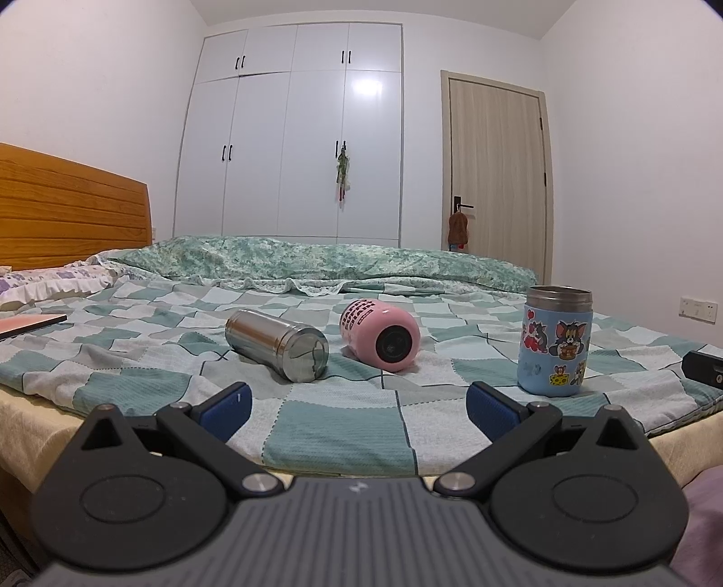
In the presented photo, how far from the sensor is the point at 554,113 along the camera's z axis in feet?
6.935

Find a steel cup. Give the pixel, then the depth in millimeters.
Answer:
(277,343), 342 millimeters

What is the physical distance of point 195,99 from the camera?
7.098ft

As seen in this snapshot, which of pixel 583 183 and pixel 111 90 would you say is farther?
pixel 583 183

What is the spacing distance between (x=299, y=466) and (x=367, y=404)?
0.108m

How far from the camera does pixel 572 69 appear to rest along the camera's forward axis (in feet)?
5.659

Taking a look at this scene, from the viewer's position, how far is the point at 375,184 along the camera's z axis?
227.2 centimetres

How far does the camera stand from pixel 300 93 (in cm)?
217.4

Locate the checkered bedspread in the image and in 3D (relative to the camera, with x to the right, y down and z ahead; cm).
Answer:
[344, 420], at (-1.3, 9.6, 26.0)

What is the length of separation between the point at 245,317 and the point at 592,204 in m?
2.319

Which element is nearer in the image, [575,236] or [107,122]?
[107,122]

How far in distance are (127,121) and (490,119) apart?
8.402 feet

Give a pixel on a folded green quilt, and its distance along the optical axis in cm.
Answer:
[339, 262], 119.0 cm

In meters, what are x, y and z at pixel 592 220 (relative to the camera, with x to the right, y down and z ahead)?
(1.564, -0.546, 1.840)

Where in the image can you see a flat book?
[27, 325]

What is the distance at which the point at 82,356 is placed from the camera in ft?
0.994

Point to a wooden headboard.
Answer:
(68, 212)

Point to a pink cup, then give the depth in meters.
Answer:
[380, 333], 0.385 meters

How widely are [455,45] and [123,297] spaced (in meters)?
2.869

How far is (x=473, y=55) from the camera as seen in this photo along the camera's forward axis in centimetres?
212.0

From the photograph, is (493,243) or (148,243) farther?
(493,243)

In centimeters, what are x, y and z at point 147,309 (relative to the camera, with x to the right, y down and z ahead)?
(-48.8, 2.0, 66.6)

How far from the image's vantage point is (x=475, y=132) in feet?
7.270
